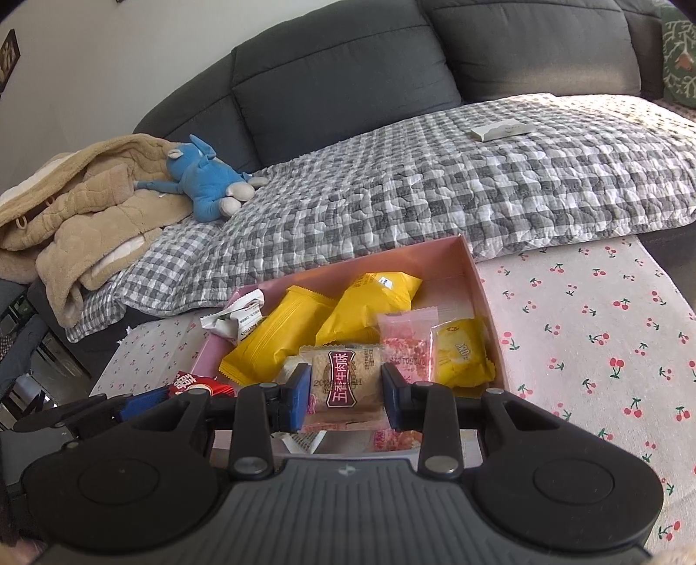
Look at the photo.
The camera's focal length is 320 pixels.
Judging by eye, the point at x=189, y=63 is 0.859m from the camera.
In this photo, of the point at x=327, y=337 and the point at x=330, y=506, the one closer to the camera is the point at x=330, y=506.
The camera's distance to the point at x=586, y=416 comes out to 0.153m.
From where the picture was taken, the point at x=573, y=199 is about 0.256m away.
The z-distance from the camera to the point at x=351, y=121 is 0.705m.
The camera's distance to the point at x=112, y=222 comes out to 0.642m.
